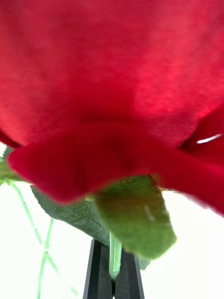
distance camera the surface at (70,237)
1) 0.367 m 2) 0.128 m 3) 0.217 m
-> 3
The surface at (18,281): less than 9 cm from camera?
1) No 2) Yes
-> 1
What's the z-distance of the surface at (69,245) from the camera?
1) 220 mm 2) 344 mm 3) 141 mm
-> 1
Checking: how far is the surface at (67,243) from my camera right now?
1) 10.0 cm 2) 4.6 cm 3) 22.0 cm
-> 3
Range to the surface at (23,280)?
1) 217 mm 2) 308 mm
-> 1
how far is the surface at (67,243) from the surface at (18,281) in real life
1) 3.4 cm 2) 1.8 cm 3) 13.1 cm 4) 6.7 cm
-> 4
